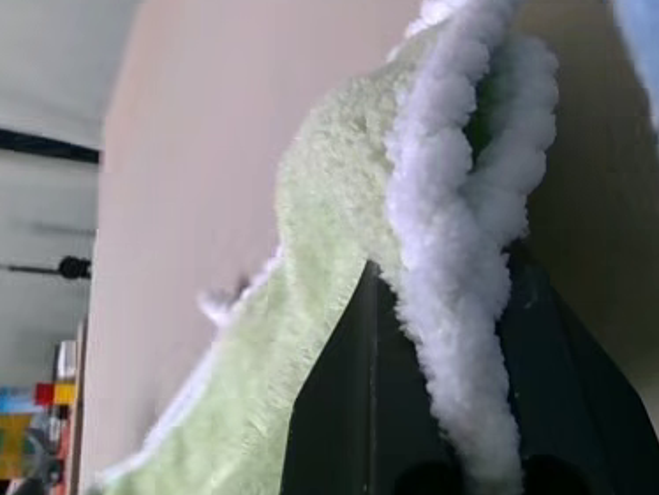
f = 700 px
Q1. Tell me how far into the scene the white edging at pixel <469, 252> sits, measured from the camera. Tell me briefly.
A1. 6.9 cm from the camera.

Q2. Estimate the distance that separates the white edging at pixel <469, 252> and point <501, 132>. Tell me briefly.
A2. Somewhere around 2.2 cm.

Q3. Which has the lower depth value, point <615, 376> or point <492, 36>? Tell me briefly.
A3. The nearer one is point <615, 376>.

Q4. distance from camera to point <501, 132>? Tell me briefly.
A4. Close to 8.3 cm.

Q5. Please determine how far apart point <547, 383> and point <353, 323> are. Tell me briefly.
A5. My estimate is 1.9 cm.

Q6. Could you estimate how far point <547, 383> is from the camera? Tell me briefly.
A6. Somewhere near 6.3 cm.

